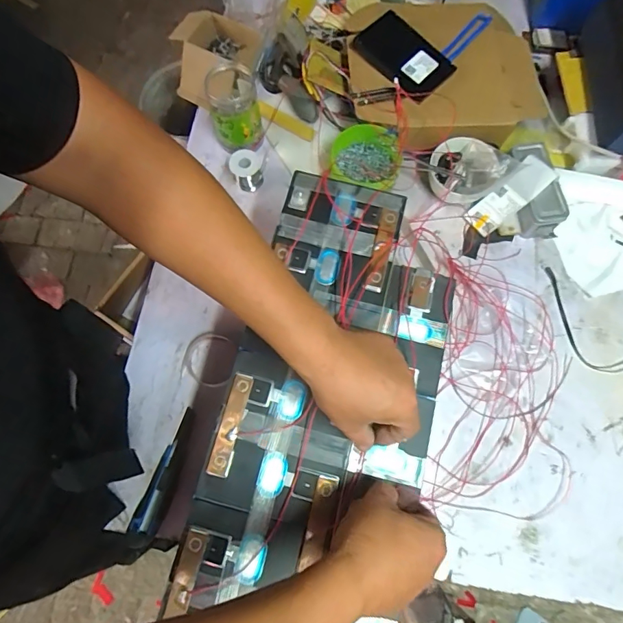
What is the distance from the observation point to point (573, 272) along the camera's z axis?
0.745 meters

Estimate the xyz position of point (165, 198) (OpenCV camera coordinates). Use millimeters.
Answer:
(-110, -85, 331)

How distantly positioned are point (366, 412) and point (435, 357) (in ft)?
0.492

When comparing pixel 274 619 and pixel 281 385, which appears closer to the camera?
pixel 274 619

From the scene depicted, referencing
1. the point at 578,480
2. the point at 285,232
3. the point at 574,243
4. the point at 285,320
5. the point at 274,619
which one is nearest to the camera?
the point at 274,619

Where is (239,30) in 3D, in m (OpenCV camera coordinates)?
(-0.145, -0.567, 0.890)

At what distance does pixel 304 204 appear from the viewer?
21.89 inches

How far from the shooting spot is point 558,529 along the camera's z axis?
62.6 centimetres

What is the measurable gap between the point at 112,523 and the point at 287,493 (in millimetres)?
324

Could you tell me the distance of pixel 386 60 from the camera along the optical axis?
0.767 metres

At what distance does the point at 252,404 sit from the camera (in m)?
0.480

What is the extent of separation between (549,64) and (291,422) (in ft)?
2.923

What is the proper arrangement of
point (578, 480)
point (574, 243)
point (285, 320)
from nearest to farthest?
point (285, 320)
point (578, 480)
point (574, 243)

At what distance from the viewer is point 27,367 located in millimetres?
324

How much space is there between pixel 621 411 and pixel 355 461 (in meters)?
0.479

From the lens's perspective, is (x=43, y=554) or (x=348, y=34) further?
(x=348, y=34)

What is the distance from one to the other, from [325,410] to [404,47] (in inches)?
27.32

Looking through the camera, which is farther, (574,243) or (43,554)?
(574,243)

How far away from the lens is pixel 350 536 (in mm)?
345

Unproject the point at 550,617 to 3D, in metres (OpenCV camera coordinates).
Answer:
(0.653, 0.834, 1.203)

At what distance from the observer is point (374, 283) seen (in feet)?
1.715

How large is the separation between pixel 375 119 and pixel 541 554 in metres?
0.720

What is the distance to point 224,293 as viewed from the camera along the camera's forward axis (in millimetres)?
359
